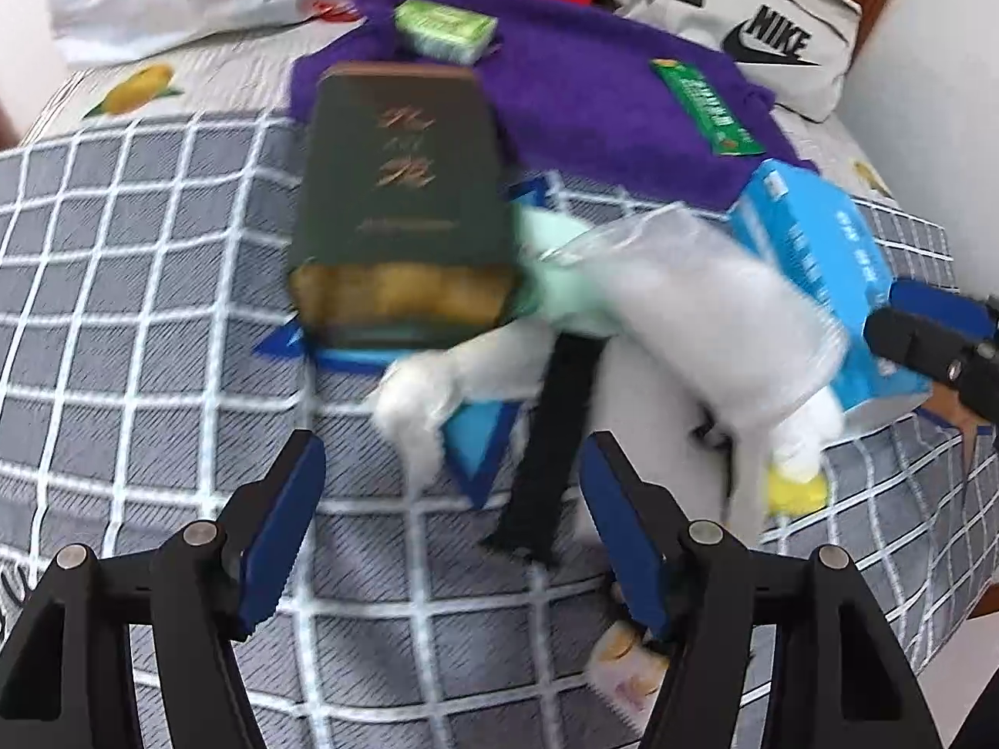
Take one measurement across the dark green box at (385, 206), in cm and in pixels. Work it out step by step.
True size ≈ 7.7 cm
Edge pixels: (296, 209), (514, 204)
Size in the image = √((514 − 296)² + (209 − 204)²) = 218 px
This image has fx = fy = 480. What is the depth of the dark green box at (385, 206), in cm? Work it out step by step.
Distance = focal length × true size ÷ size in the image = 480 × 7.7 ÷ 218 = 17.0 cm
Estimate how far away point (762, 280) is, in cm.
16.9
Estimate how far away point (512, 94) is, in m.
0.293
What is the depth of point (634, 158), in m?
0.249
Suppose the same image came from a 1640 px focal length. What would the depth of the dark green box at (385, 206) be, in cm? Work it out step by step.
Distance = focal length × true size ÷ size in the image = 1640 × 7.7 ÷ 218 = 57.9 cm
